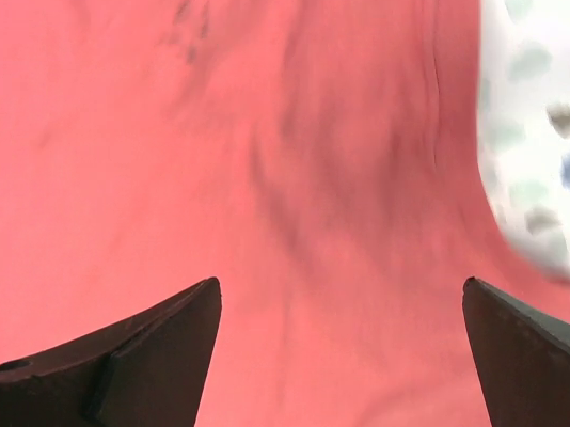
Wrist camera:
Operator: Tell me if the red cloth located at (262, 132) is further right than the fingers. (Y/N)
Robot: N
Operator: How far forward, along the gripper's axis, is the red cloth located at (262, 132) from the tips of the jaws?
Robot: approximately 0.104 m
